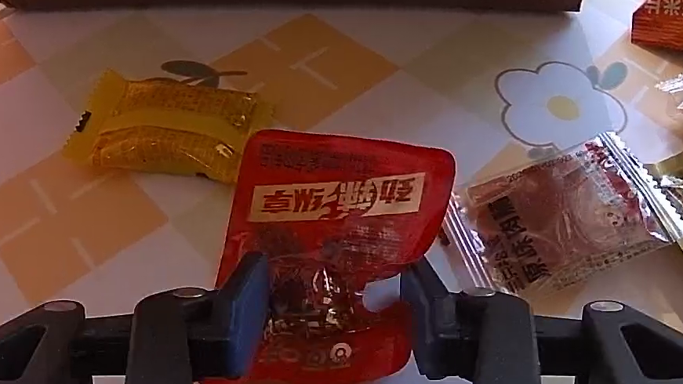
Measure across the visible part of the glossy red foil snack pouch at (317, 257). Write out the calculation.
Actual size ~ 4.0 cm
Edge pixels: (225, 239), (395, 273)
Size in the image = sqrt((395 - 225)**2 + (273 - 239)**2) = 173 px
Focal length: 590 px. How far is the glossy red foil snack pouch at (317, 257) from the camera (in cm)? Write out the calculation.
Depth = focal length * actual size / size in the image = 590 * 4.0 / 173 = 13.6 cm
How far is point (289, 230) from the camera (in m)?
0.13
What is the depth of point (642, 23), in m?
0.25
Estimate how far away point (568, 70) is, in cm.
24.0
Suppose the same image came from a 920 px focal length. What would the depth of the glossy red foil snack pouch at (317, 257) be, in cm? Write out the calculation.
Depth = focal length * actual size / size in the image = 920 * 4.0 / 173 = 21.3 cm
